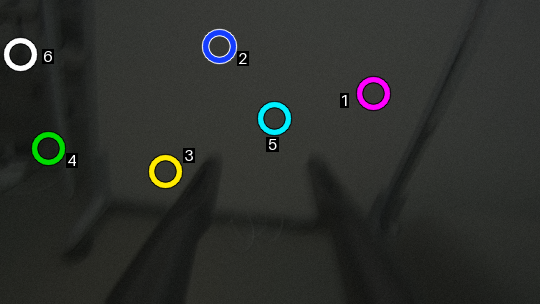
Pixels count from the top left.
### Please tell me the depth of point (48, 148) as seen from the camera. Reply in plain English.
It's 106.9 cm away.

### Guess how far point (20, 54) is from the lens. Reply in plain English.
I'd say 200.9 cm.

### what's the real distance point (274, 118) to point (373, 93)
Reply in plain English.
Close to 30.6 cm.

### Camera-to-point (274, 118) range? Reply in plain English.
It's about 68.8 cm away.

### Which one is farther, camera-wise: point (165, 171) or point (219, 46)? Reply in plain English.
Point (165, 171) lies farther out.

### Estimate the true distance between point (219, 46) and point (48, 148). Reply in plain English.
I get 106.5 cm.

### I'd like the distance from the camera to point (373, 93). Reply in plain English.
It's roughly 68.4 cm from the lens.

